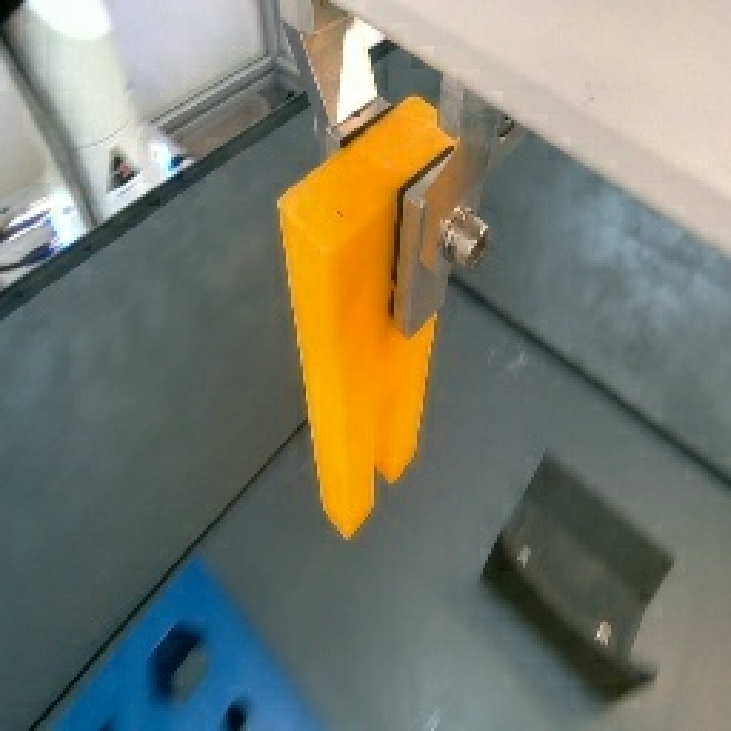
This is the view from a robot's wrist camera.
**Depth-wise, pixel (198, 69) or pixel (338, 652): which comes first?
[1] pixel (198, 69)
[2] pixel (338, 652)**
[2]

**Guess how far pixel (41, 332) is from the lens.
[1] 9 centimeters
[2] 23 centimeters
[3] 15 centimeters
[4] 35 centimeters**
[4]

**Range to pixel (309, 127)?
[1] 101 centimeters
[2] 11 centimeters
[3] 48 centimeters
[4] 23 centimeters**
[3]

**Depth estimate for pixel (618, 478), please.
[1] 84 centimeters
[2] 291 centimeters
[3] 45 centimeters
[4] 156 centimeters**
[3]

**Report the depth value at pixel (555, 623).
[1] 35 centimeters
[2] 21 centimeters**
[1]

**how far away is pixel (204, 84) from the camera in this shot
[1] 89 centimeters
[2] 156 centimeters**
[1]

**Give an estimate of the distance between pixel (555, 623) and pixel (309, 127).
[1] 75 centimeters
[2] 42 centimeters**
[2]

